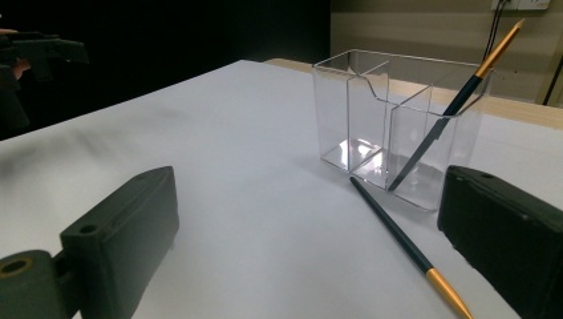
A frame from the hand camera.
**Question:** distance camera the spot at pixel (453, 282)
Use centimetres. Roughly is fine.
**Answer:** around 18 centimetres

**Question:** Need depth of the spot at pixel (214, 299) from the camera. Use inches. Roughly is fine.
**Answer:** around 8 inches

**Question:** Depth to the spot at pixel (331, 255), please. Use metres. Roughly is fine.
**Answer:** around 0.21 metres

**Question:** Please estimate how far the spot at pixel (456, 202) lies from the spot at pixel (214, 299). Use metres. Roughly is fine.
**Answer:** around 0.17 metres

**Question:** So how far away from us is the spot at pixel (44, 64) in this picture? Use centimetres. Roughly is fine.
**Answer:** around 36 centimetres

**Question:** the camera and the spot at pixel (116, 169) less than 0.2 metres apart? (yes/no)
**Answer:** no

